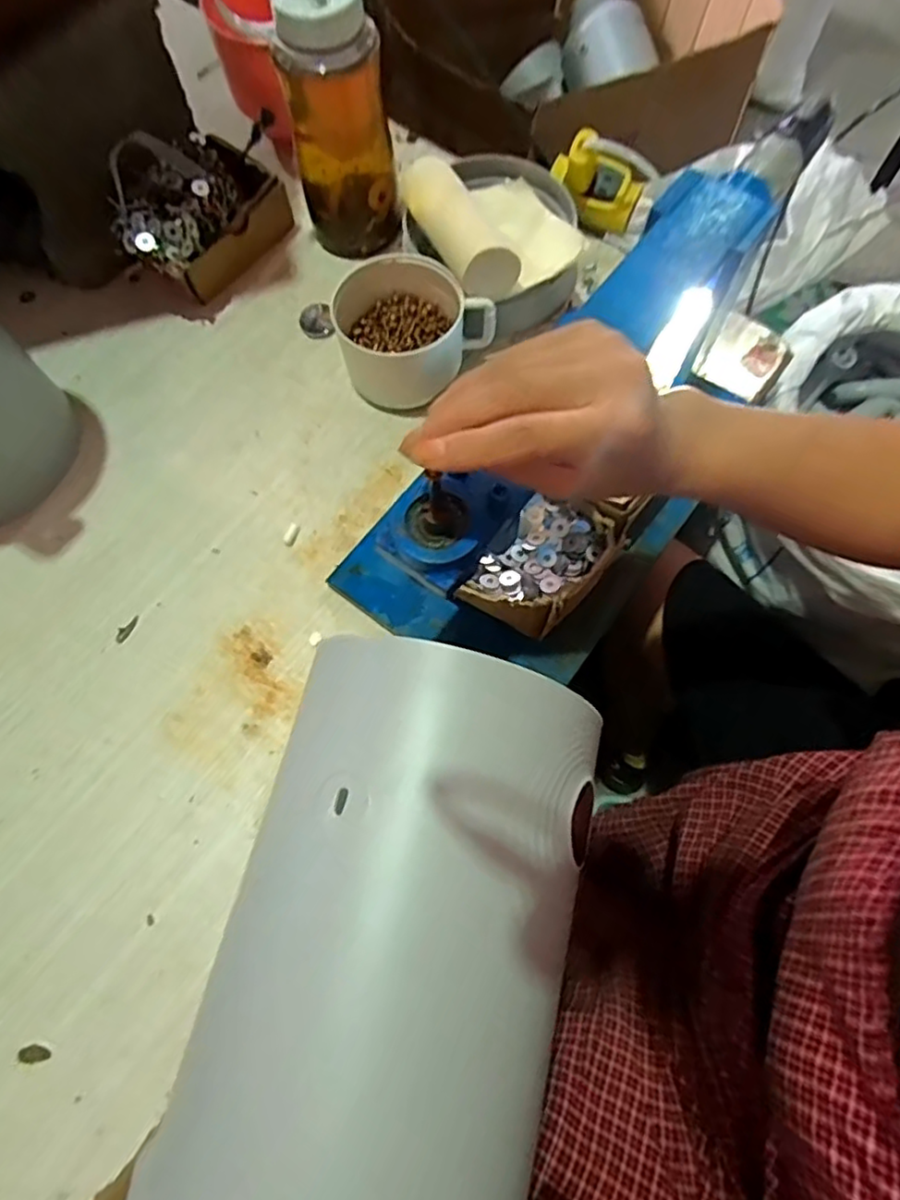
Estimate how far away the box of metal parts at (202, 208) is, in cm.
60.3
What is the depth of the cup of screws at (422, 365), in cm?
56.9
